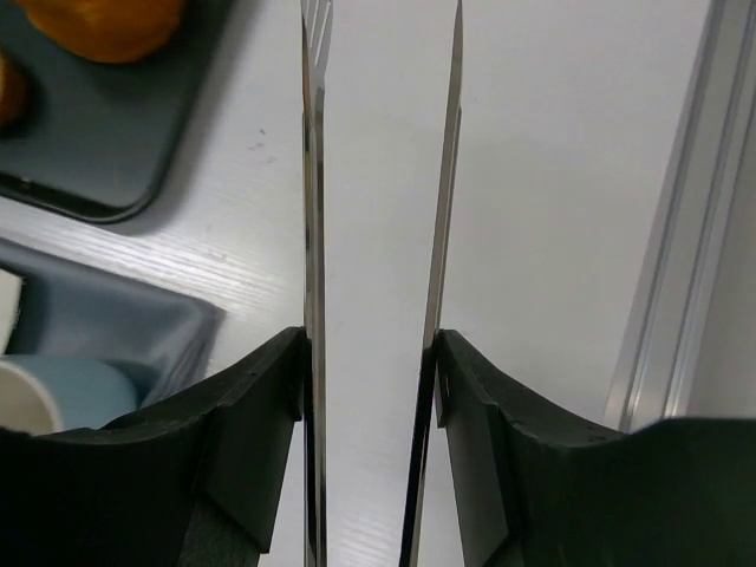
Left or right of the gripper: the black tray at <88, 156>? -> It's left for the black tray at <88, 156>.
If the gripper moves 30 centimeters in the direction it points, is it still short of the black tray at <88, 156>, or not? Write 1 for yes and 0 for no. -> 0
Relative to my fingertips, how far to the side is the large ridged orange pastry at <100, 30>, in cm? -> Maybe 17.9 centimeters left.
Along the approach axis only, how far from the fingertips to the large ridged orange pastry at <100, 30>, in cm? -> Still 22.7 centimeters.
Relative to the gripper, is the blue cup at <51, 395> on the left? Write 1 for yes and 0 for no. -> 1
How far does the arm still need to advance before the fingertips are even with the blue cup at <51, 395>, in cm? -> It's 1.0 centimeters.
